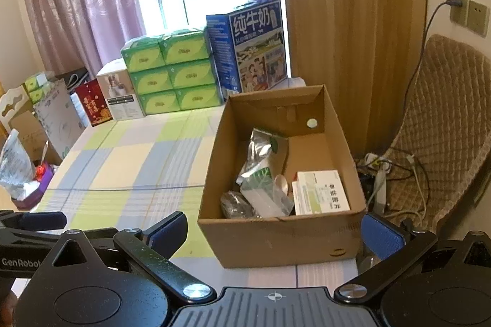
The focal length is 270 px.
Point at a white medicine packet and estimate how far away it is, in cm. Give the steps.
Location: (322, 193)
Endpoints: (293, 194), (343, 189)
Span in the image = sqrt((343 - 293)^2 + (194 - 189)^2) = 50 px
Real span: about 8.4 cm
Depth = focal length * real span / span in the image = 270 * 8.4 / 50 = 45.4 cm
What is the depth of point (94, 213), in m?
0.509
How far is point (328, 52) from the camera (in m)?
0.843
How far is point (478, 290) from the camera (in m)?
0.046
